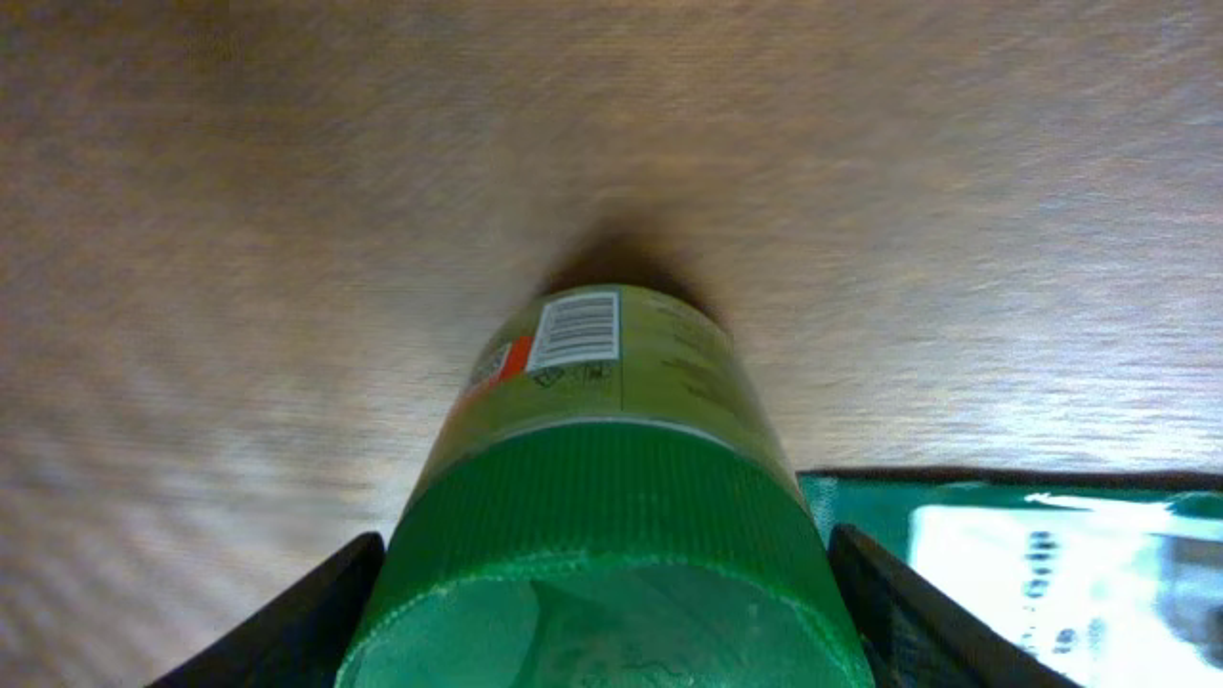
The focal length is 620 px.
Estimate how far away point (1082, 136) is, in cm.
11.7
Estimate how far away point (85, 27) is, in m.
0.139
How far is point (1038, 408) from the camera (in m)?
0.139
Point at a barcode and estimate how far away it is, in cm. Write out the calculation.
Location: (579, 318)
Endpoints: (536, 336), (617, 323)
Apparent size = sqrt((617 - 536)**2 + (336 - 323)**2) = 82 px
Physical size ~ 1.4 cm
Depth = focal length * physical size / apparent size = 620 * 1.4 / 82 = 10.6 cm
